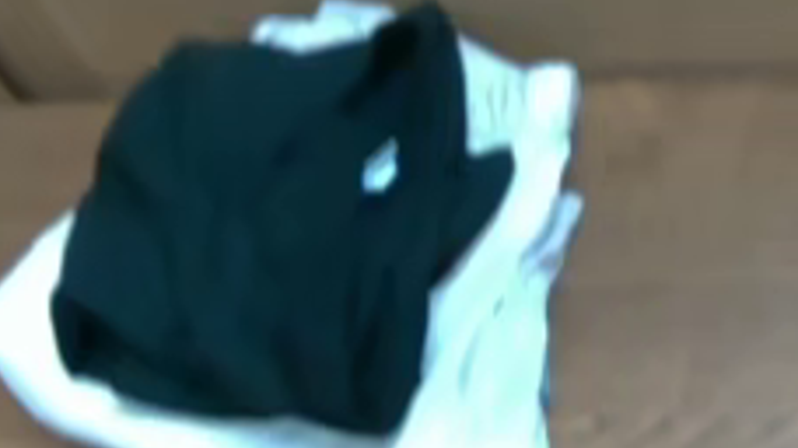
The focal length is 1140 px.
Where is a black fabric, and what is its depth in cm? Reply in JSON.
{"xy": [250, 271], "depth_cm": 55.6}
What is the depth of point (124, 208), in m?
0.605
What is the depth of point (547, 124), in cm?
65.5
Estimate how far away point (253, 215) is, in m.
0.580
